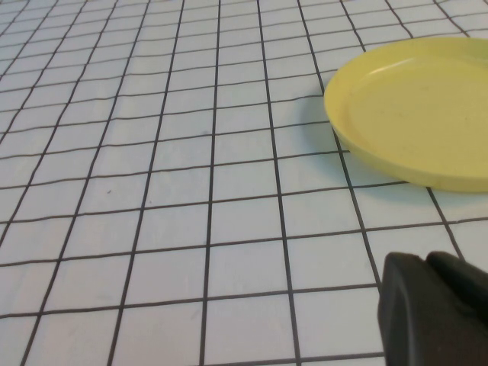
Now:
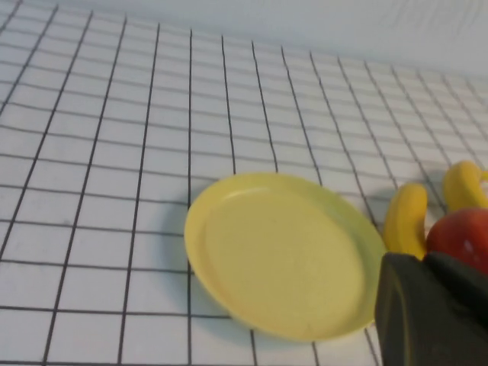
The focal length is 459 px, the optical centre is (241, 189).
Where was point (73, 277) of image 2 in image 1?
[222, 173]
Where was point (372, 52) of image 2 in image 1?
out of view
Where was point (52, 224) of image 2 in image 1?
[193, 137]
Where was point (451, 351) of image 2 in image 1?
on the gripper
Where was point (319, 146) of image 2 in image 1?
[461, 14]
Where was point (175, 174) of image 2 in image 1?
[303, 74]
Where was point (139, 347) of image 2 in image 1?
[302, 219]
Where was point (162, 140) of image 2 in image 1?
[281, 51]
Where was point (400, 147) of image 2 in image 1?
out of view
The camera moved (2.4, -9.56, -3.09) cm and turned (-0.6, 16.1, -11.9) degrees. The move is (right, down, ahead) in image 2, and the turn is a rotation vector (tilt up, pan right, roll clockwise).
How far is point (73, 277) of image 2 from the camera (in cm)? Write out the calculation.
Match in image 1: (222, 173)
Lens distortion: small
Without the rotation = (222, 173) rotated by (0.6, -16.1, 11.9) degrees = (93, 150)
Shift in y = 150 - 277 = -127 px
Pixels from centre = 150 - 189 = -39 px
Depth = (focal length * move down - pixels from centre * move ahead) / shift = (459 * (-9.56) - (-39) * (-3.09)) / (-127) = (-4388.04 - 120.51) / (-127) = -4508.55 / (-127) = 35.5 cm
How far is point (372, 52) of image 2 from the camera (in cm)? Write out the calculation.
Match in image 1: out of view, so can't triangulate
Depth: about 76.7 cm
